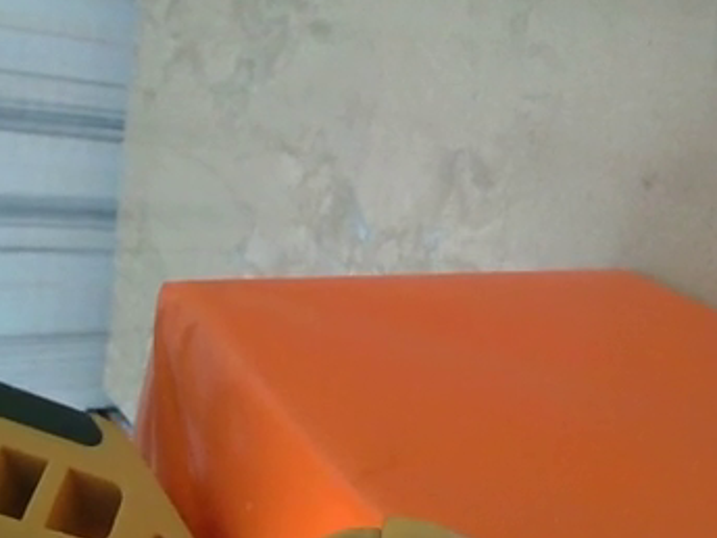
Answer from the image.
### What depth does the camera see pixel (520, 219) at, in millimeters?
about 291 millimeters

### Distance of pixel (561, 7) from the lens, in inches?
about 10.8 inches

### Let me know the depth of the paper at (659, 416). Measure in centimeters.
about 15.4 centimeters

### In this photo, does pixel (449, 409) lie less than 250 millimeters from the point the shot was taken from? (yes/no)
yes

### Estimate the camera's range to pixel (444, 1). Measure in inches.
about 12.8 inches

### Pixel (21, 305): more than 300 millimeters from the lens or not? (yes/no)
yes

